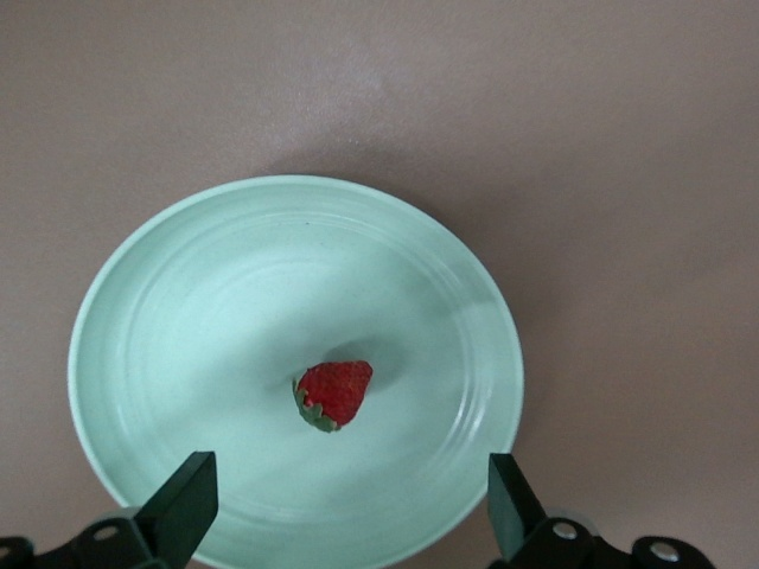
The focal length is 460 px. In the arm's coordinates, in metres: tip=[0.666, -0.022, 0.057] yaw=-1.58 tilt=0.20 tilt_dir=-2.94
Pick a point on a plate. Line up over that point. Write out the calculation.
Plate: pixel (262, 279)
Going straight down, the gripper lands at: (355, 404)
Error right in the picture ~ -0.040 m
Error up in the picture ~ 0.053 m
Picture right, in the arm's axes = (cos(yaw), sin(yaw)) = (cos(-1.58), sin(-1.58)) = (-0.009, -1.000)
Picture up, in the arm's axes = (-sin(yaw), cos(yaw)) = (1.000, -0.009)
Move = error right * picture right + error up * picture up = -0.040 * (-0.009, -1.000) + 0.053 * (1.000, -0.009) = (0.053, 0.040) m
Goal = tip + move = (0.666, -0.022) + (0.053, 0.040) = (0.719, 0.018) m
Distance to move = sqrt(0.053**2 + 0.040**2) = 0.066 m
Lined up already (within 0.02 m)? 0.066 >= 0.02, so no
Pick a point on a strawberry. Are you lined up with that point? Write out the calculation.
Strawberry: pixel (330, 390)
Going straight down, the gripper lands at: (355, 404)
Error right in the picture ~ -0.011 m
Error up in the picture ~ 0.007 m
Picture right, in the arm's axes = (cos(yaw), sin(yaw)) = (cos(-1.58), sin(-1.58)) = (-0.009, -1.000)
Picture up, in the arm's axes = (-sin(yaw), cos(yaw)) = (1.000, -0.009)
Move = error right * picture right + error up * picture up = -0.011 * (-0.009, -1.000) + 0.007 * (1.000, -0.009) = (0.007, 0.011) m
Goal = tip + move = (0.666, -0.022) + (0.007, 0.011) = (0.673, -0.011) m
Distance to move = sqrt(0.007**2 + 0.011**2) = 0.013 m
Lined up (within 0.02 m)? 0.013 < 0.02, so yes
